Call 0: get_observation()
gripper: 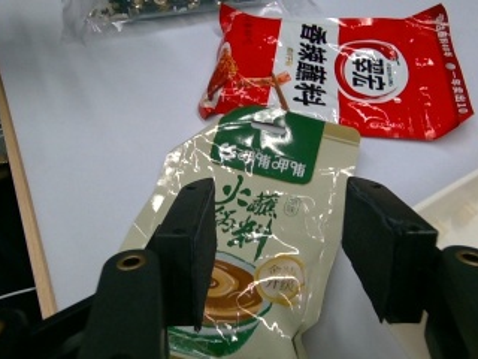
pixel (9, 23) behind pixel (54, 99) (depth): 3.1 inches
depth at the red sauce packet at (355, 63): 11.5 inches
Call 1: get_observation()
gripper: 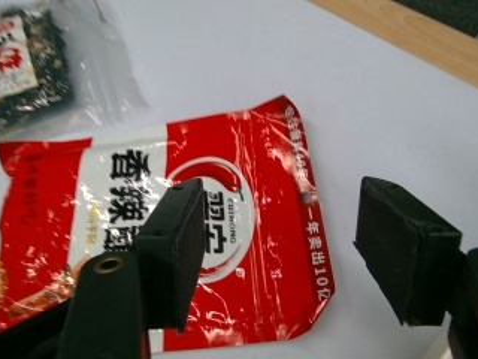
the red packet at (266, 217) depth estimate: 8.1 inches
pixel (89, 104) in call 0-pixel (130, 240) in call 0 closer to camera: pixel (130, 240) in call 0
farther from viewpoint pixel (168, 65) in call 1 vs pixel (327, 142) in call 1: pixel (168, 65) in call 1
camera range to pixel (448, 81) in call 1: 9.8 inches
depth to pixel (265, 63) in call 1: 11.0 inches
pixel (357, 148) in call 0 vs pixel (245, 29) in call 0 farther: pixel (245, 29) in call 0
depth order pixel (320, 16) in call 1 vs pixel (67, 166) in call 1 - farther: pixel (320, 16) in call 1
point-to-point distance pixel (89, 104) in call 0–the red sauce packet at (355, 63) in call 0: 9.5 inches
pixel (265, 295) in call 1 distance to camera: 7.4 inches
